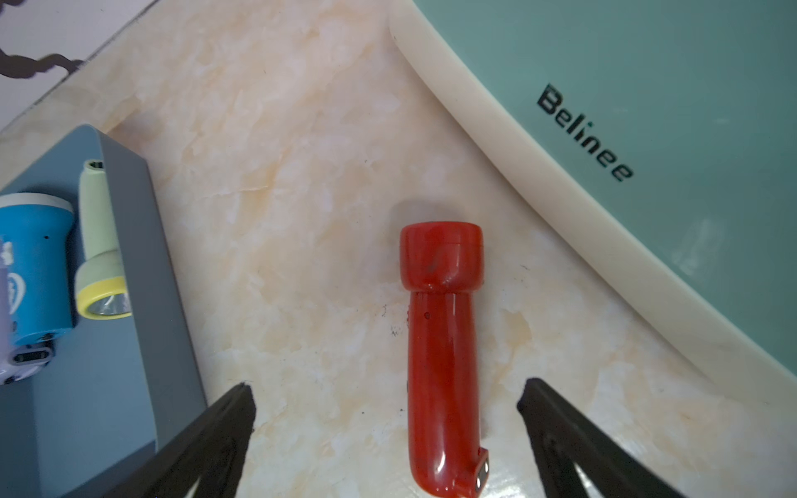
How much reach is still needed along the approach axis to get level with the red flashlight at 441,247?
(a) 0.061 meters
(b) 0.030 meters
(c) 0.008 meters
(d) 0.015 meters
a
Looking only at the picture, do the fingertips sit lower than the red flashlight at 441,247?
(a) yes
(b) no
a
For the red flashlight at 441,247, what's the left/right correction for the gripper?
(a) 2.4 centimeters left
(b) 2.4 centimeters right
b
